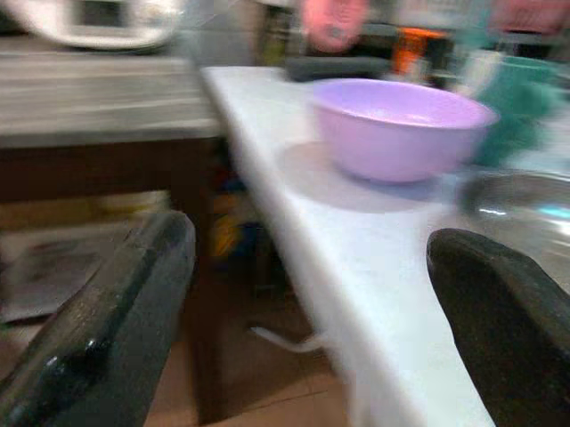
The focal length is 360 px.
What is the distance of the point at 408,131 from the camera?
9.65 inches

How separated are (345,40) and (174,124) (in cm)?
42.4

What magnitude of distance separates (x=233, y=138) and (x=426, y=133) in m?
0.26

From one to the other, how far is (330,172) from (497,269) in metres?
0.26

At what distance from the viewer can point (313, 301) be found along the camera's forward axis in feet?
0.79

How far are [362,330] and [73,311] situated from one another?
6.00 inches

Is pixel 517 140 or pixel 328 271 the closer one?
pixel 328 271

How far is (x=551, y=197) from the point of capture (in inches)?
10.16

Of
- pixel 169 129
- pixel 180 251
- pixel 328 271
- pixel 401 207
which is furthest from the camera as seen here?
pixel 169 129

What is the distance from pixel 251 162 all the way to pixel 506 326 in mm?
323

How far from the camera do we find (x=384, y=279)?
209mm

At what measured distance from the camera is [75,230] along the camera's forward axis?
0.88 metres

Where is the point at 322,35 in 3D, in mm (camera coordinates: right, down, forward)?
(60, -314, 640)

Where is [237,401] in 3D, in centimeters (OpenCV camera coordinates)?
(-12.1, 44.3, 83.7)

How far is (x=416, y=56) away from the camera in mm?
690

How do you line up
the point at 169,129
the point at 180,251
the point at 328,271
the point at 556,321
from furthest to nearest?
the point at 169,129, the point at 328,271, the point at 180,251, the point at 556,321

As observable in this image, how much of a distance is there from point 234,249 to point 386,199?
1.932 ft

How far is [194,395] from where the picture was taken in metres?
0.74

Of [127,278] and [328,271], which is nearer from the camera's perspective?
[127,278]

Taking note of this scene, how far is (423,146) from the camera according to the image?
0.25m

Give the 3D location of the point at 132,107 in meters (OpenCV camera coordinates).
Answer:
(-0.185, -0.124, 0.425)

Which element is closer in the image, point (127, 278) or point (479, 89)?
point (127, 278)

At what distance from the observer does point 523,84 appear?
0.964ft
